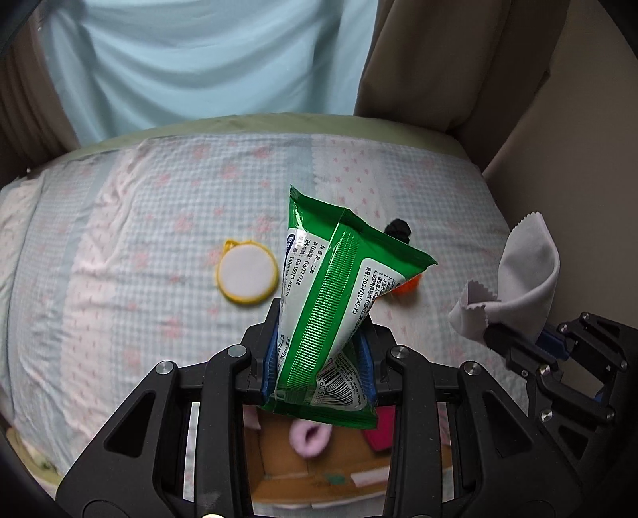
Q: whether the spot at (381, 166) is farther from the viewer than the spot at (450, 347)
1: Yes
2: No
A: 1
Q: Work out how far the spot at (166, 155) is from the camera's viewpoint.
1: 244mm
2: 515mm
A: 2
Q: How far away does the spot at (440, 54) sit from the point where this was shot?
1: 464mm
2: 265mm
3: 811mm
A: 1
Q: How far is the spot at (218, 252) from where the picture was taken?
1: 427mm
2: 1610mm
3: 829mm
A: 1
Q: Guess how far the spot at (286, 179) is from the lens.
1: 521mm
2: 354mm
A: 1
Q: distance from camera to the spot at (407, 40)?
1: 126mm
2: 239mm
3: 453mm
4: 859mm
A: 3
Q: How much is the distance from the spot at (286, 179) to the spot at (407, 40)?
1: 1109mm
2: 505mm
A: 2
